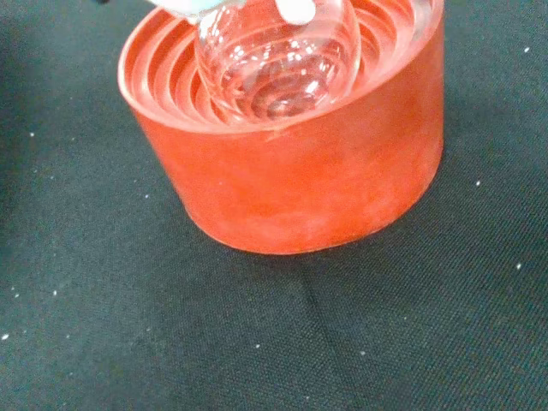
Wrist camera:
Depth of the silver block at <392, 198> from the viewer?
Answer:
This image doesn't seem to have a silver block in it.
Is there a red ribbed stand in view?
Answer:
Yes.
